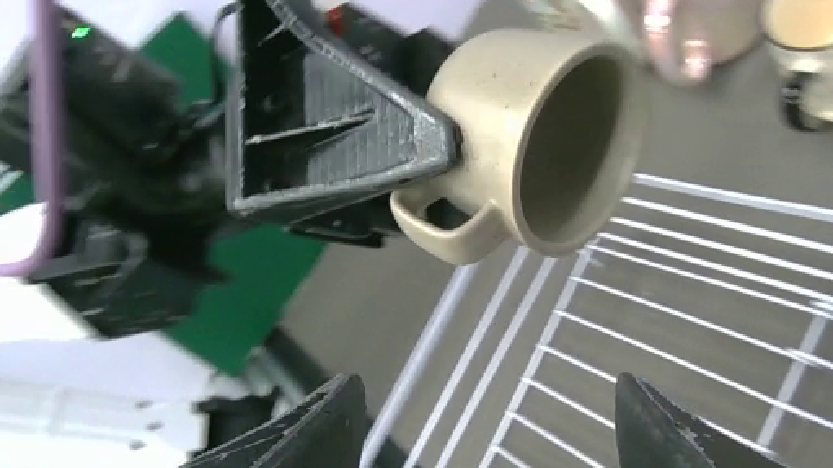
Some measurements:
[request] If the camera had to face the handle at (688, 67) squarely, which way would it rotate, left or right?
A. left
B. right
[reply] B
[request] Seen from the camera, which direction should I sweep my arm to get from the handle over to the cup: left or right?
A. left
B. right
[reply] A
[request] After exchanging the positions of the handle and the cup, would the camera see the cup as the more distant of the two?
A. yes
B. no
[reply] A
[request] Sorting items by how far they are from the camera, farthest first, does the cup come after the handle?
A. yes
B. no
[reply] A
